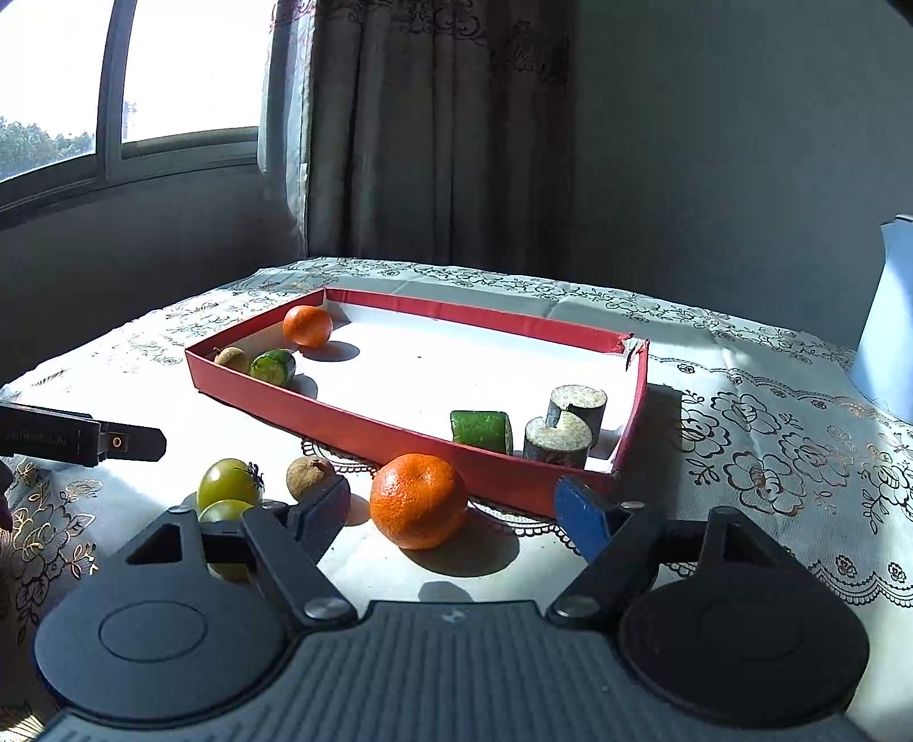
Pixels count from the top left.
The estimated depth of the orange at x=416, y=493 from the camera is 17.2 cm.
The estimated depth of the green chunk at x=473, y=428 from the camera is 22.1 cm.
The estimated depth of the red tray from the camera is 19.7 cm.
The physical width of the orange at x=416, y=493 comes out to 4.2 cm.
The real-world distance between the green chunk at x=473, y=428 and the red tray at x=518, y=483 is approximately 3.9 cm.
